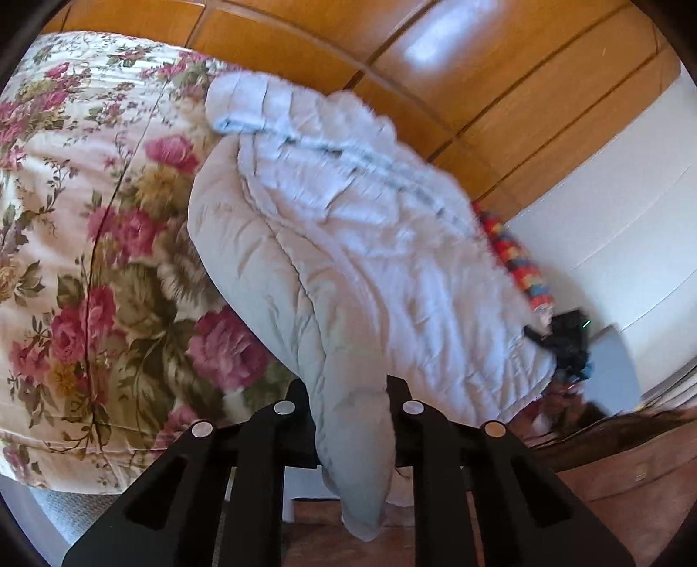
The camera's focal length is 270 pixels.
The estimated distance from the red checked cloth at pixel (514,262) to the wooden panelled wall at pixel (436,87) is 59cm.
Of the red checked cloth at pixel (514,262) and the spot at pixel (173,373), the camera is closer to the spot at pixel (173,373).
The distance from the spot at pixel (324,84) to the spot at pixel (141,310) is 63cm.
The actual distance between the spot at pixel (380,466) and the spot at pixel (162,427) is close to 13cm.
The camera is separated from the wooden panelled wall at pixel (436,87) by 56cm.
The z-distance from the camera to the spot at pixel (380,466) is 6cm.
